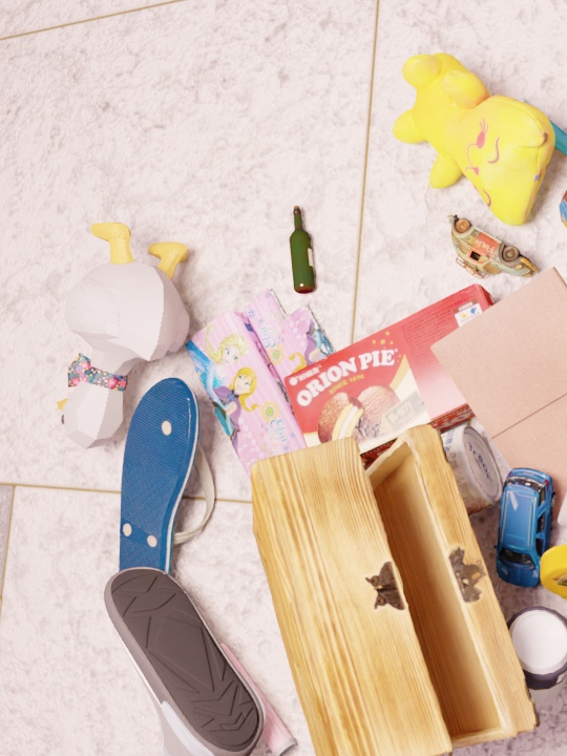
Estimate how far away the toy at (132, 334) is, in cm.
114.0
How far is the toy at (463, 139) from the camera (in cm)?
100.1
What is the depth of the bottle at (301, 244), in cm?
111.6
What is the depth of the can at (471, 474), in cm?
95.4
